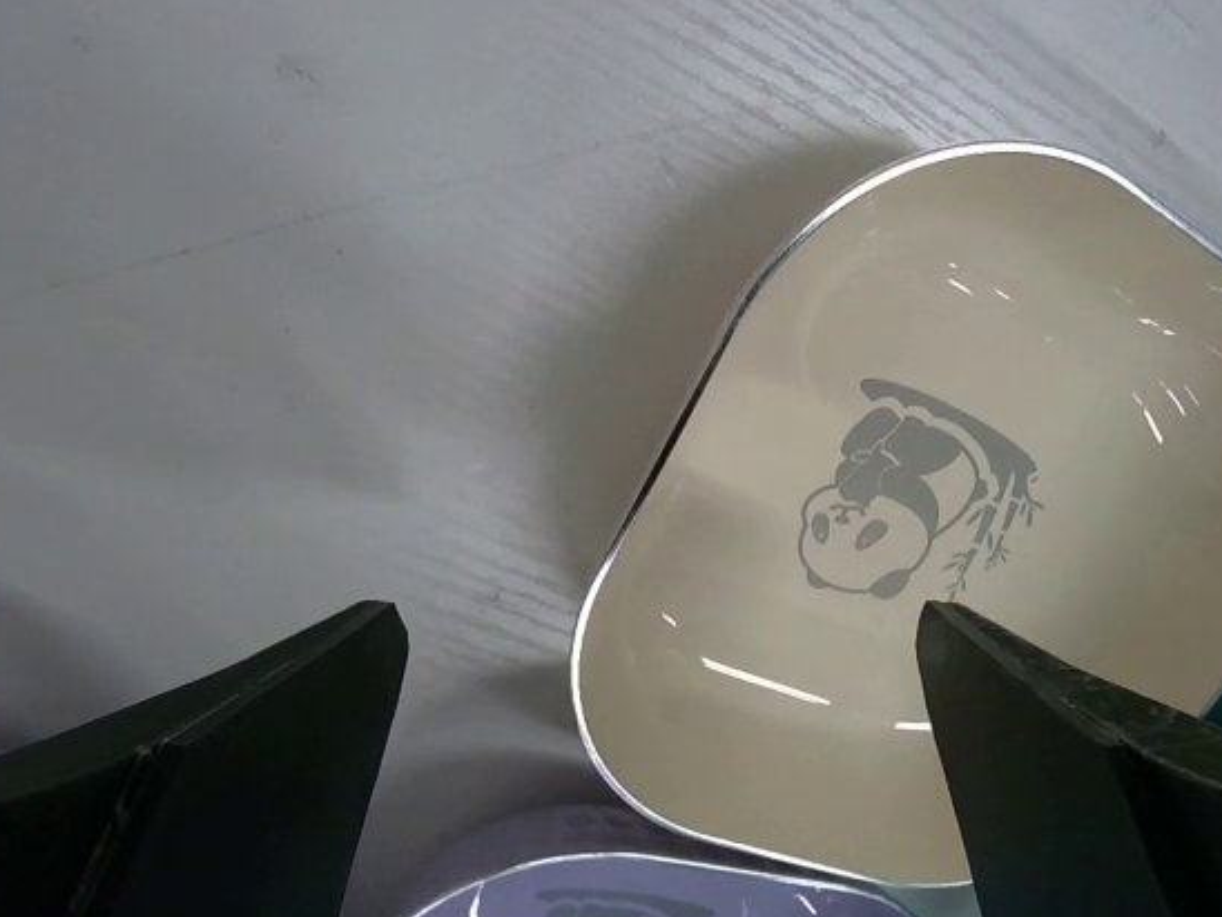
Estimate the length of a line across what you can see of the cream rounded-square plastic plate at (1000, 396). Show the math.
True size ≈ 15.0 cm
Edge pixels: (720, 843), (1183, 231)
Size in the image = √((1183 - 720)² + (843 - 231)²) = 767 px
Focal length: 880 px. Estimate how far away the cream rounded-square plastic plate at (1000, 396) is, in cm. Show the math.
Depth = focal length · true size / size in the image = 880 · 15.0 / 767 = 17.2 cm
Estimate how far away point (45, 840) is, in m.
0.068
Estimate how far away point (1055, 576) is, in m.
0.214
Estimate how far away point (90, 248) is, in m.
0.143
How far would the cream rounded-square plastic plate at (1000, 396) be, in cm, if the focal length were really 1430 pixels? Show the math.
Depth = focal length · true size / size in the image = 1430 · 15.0 / 767 = 28.0 cm
